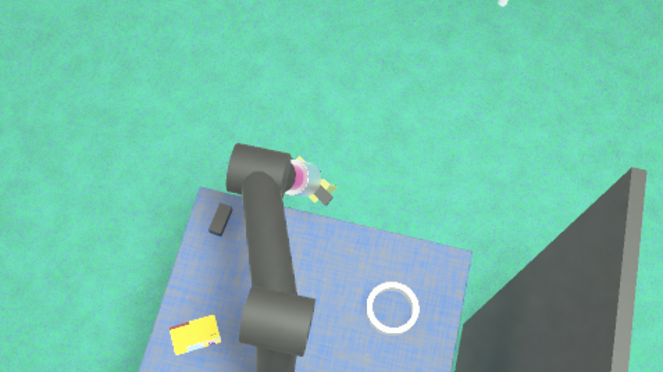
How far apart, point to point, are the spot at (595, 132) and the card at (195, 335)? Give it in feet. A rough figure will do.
5
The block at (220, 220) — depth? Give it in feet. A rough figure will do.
4
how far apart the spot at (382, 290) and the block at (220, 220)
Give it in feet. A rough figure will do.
1
